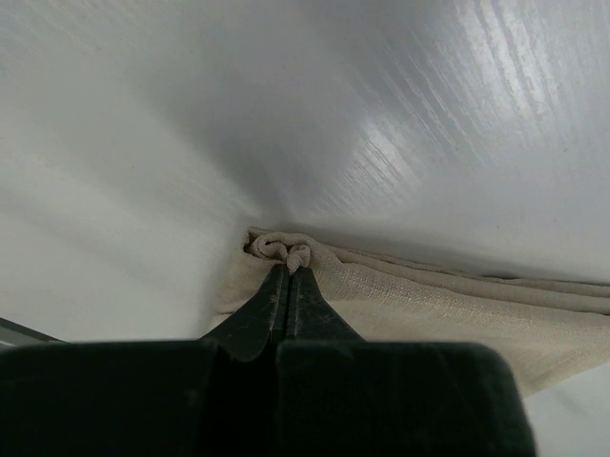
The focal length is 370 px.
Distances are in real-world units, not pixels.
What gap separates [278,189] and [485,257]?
9.2cm

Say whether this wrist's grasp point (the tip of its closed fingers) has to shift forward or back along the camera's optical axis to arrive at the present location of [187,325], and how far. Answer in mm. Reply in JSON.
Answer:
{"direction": "forward", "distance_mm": 67}

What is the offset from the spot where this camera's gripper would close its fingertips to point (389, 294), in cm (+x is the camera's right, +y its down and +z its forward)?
(4.2, 1.0, 1.4)

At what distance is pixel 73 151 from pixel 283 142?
7.3 centimetres

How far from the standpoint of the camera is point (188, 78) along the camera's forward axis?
4.14 inches

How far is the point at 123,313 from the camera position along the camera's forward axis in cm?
21.2

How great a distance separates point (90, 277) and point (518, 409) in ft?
0.657

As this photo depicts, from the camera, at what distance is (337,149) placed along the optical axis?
0.394ft

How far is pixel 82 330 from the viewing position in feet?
0.765

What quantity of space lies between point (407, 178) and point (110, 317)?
0.615 feet

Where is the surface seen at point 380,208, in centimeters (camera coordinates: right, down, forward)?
(2.7, -1.0, 13.8)

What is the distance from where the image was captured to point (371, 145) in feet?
0.387

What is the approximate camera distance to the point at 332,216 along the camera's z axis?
14.3 cm

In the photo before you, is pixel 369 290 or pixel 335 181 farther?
pixel 369 290

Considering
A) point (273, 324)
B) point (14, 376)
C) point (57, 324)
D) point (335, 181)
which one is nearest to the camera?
point (14, 376)

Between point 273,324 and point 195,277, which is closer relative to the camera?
point 273,324

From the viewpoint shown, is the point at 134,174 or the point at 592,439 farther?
the point at 592,439

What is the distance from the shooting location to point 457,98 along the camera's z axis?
0.105 m

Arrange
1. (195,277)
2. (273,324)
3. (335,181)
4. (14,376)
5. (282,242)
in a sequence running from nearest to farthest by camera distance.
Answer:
1. (14,376)
2. (273,324)
3. (335,181)
4. (282,242)
5. (195,277)

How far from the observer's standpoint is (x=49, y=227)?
15.8 centimetres

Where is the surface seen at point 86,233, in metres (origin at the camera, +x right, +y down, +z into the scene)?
(-0.096, 0.000, 0.160)

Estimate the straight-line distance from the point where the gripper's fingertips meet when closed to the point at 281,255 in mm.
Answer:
9

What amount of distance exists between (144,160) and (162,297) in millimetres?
92

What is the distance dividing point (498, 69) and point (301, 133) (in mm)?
57

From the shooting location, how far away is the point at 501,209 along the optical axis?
0.135 metres

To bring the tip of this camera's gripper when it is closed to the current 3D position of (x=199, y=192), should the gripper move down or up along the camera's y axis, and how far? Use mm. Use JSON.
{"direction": "up", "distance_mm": 31}

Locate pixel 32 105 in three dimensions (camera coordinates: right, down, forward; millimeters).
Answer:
(-85, -40, 114)
